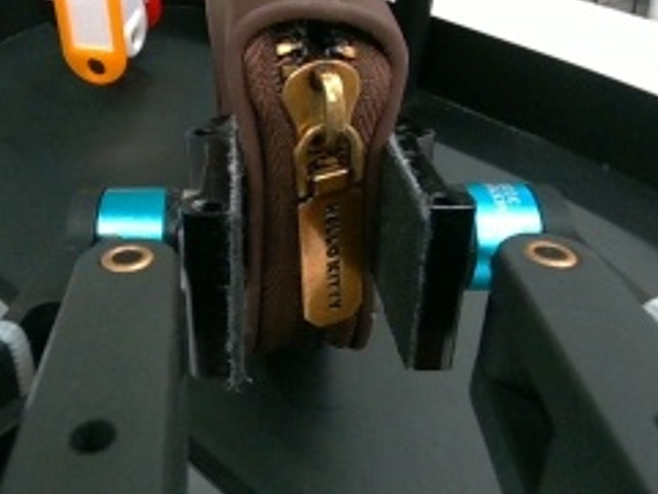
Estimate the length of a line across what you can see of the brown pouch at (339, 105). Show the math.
True span ≈ 2.8 cm
Edges: (233, 115), (399, 100)
Span in pixels = sqrt((399 - 233)^2 + (115 - 100)^2) = 167 px
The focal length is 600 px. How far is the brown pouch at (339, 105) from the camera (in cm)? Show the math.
Depth = focal length * true span / span in pixels = 600 * 2.8 / 167 = 10.1 cm
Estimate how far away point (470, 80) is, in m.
0.198
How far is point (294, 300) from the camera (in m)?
0.107
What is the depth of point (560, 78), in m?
0.179
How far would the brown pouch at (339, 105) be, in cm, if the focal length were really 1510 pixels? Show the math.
Depth = focal length * true span / span in pixels = 1510 * 2.8 / 167 = 25.3 cm
